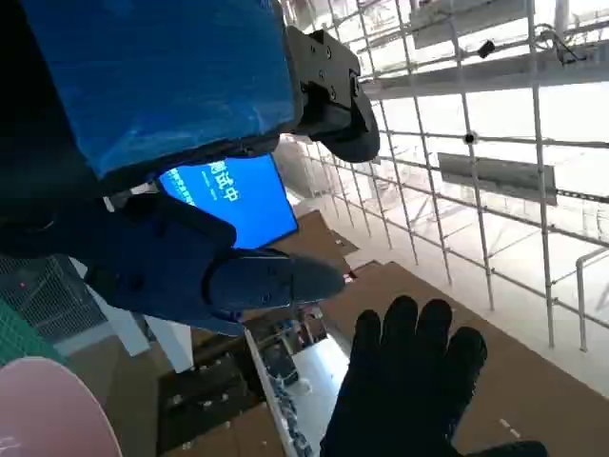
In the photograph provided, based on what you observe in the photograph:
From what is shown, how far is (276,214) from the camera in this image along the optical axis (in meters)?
1.16

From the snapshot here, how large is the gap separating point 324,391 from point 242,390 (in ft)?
1.92

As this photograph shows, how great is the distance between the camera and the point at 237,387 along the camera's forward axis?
2607 millimetres

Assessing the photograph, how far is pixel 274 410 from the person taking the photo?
2352 millimetres

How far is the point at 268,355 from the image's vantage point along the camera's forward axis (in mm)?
2970

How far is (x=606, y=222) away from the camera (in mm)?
2337

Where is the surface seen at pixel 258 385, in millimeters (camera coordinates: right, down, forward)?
(-313, 1074, 2592)

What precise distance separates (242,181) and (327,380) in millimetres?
2100

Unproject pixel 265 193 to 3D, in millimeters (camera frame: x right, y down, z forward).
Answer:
(-115, -112, 1124)

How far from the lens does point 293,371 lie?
9.254 ft

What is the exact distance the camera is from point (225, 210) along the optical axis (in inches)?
42.67

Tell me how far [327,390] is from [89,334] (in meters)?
1.91

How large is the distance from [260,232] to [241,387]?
1837 mm

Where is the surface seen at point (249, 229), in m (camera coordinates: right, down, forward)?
(-0.162, -0.003, 1.136)

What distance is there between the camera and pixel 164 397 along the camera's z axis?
103.97 inches

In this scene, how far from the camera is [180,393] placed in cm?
265.4

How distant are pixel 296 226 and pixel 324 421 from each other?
5.948 ft

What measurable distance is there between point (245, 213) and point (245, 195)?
0.180 feet
